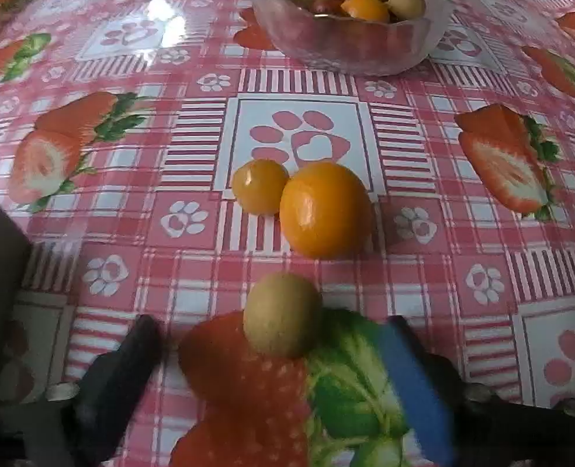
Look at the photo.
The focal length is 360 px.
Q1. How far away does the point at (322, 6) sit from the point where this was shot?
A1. 179 millimetres

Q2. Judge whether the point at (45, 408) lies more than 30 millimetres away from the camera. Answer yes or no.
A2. yes

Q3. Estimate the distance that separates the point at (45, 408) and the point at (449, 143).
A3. 199 millimetres

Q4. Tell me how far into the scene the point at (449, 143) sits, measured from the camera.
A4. 173 millimetres

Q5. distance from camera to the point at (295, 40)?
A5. 172 millimetres

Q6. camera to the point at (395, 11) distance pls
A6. 190 millimetres

